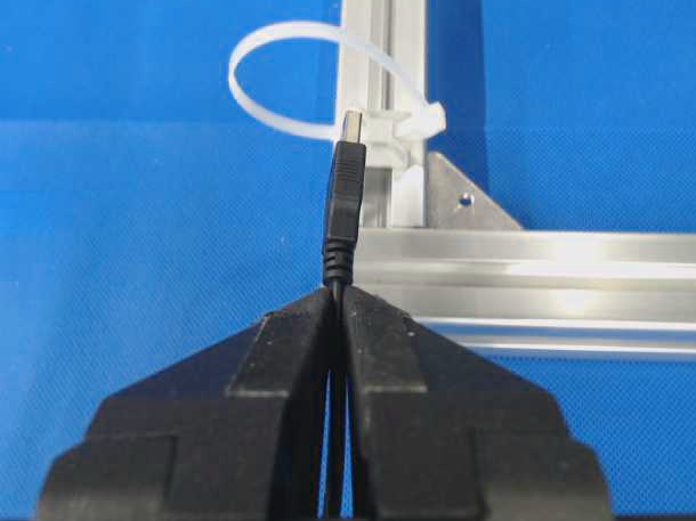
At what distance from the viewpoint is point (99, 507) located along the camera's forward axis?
0.209 ft

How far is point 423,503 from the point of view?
2.56 inches

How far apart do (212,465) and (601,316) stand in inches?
6.13

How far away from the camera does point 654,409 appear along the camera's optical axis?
0.701ft

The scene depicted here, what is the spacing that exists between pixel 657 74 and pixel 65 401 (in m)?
0.231

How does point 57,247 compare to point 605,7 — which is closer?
point 57,247

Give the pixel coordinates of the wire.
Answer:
(346, 208)

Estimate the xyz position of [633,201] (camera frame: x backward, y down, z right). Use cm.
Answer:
(-24.7, -2.0, 9.5)

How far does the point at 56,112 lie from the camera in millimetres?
275

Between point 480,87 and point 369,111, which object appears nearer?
point 369,111

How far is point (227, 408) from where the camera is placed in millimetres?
78

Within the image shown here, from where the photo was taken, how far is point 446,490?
6.7cm

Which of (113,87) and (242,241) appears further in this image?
(113,87)

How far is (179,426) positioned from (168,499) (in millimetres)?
11

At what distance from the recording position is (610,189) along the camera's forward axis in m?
0.249

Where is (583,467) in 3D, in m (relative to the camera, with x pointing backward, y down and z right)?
(-0.069, 0.019, 0.022)

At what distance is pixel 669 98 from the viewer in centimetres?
26.4

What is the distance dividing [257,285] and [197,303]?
2.0 centimetres
